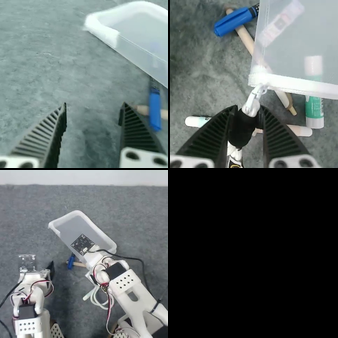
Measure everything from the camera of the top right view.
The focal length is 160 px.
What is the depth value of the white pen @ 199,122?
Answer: Maybe 17.6 cm.
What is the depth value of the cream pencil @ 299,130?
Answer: Maybe 18.3 cm.
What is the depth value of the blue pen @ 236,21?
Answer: Maybe 17.4 cm.
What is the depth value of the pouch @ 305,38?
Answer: Maybe 18.3 cm.
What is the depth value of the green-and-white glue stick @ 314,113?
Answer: Maybe 17.7 cm.
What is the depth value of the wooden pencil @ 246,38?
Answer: Maybe 17.8 cm.
